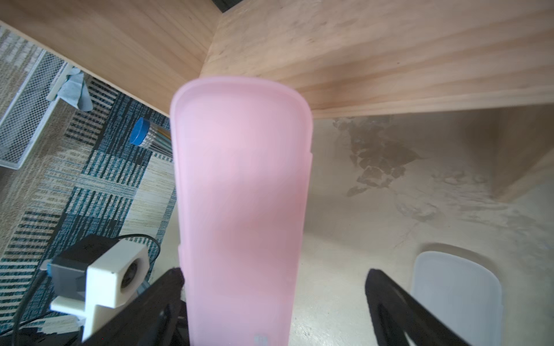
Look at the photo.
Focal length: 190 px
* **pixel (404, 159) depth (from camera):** 0.305 metres
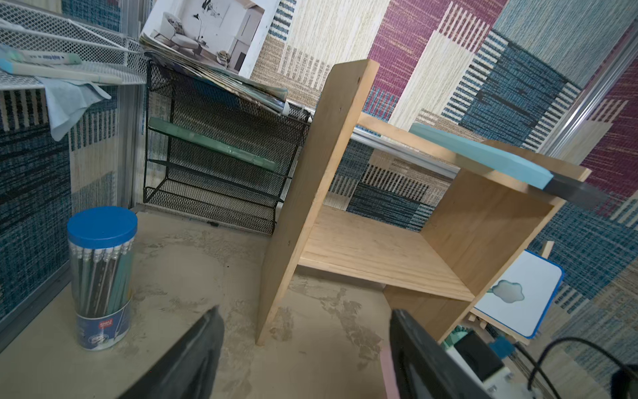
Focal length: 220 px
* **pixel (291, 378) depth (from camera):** 0.398 metres
